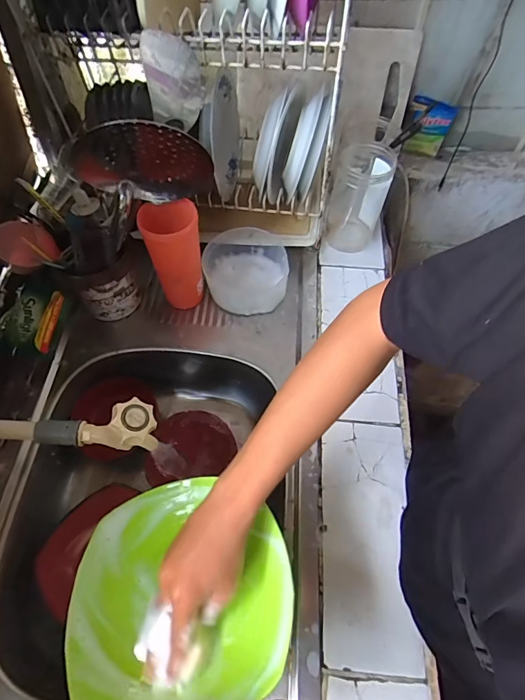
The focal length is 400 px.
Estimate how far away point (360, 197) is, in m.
0.67
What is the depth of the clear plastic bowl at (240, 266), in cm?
71.0
